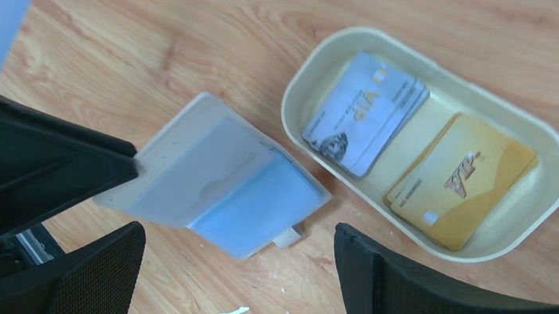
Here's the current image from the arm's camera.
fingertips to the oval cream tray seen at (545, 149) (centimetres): 21
